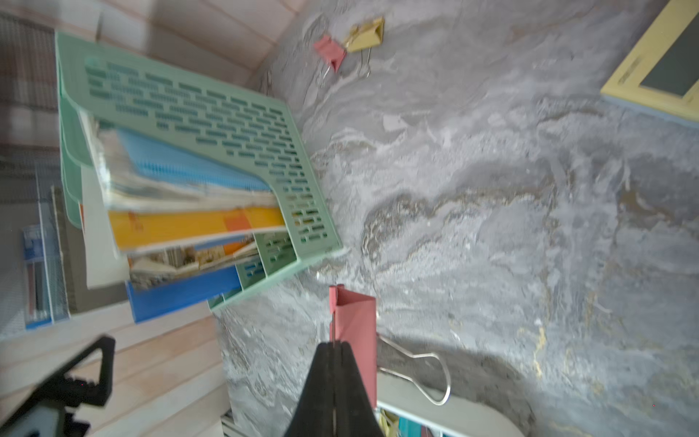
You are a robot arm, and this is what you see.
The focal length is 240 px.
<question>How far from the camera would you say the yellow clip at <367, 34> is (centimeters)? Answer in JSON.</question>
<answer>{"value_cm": 30.2}</answer>
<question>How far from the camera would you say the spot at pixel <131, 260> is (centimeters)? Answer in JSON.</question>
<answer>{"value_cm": 29.7}</answer>
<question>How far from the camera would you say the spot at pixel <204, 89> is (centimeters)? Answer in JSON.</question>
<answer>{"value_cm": 31.4}</answer>
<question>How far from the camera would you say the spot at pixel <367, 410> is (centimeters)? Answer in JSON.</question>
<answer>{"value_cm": 6.2}</answer>
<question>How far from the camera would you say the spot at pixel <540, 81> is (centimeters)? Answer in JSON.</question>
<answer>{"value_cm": 21.7}</answer>
